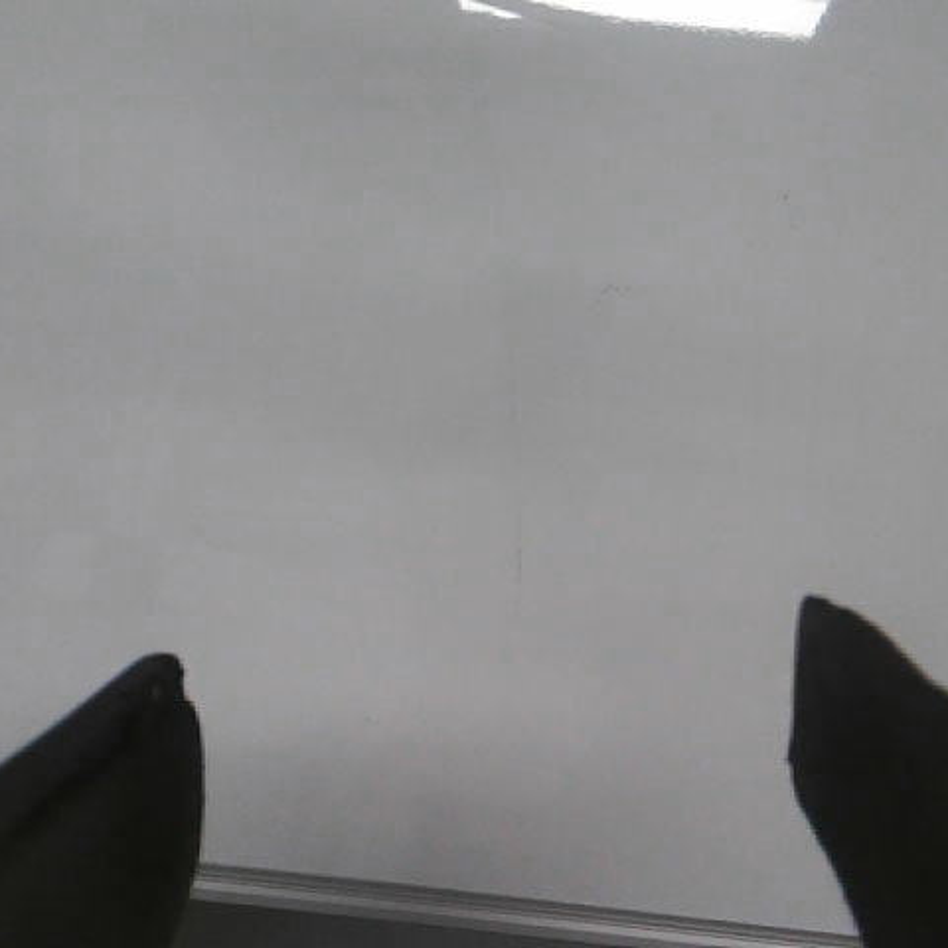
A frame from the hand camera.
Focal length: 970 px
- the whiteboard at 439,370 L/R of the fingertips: left
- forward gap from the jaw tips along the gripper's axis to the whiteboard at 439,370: 19.4 centimeters
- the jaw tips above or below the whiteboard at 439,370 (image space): below
